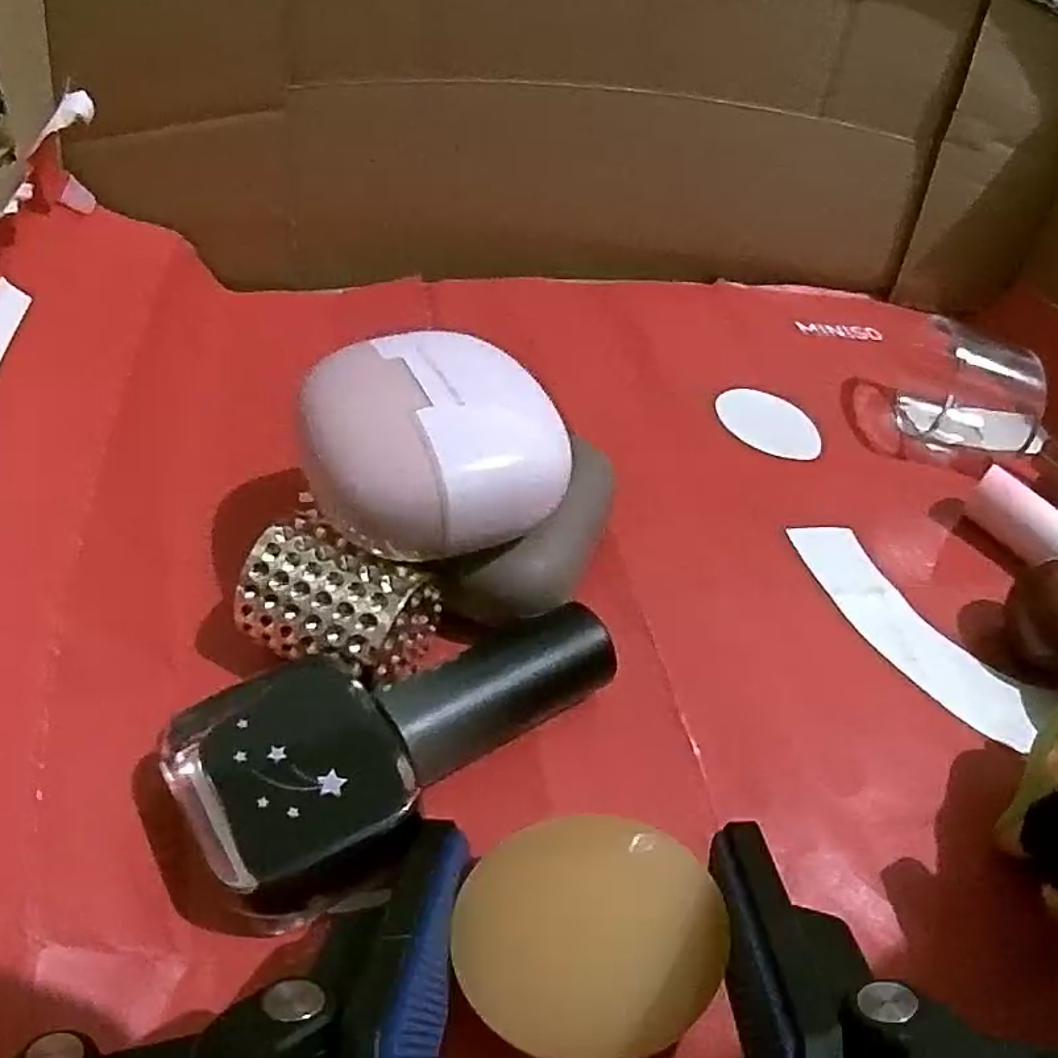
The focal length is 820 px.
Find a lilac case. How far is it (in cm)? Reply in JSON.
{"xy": [427, 451], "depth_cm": 12.2}
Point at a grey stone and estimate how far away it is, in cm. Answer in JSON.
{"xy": [539, 563], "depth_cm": 14.6}
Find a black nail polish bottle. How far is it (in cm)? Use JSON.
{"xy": [355, 762], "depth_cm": 11.4}
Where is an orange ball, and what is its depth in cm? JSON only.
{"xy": [589, 938], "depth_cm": 10.1}
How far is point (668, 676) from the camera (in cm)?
15.6
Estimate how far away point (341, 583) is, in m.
0.129
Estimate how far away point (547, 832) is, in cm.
11.2
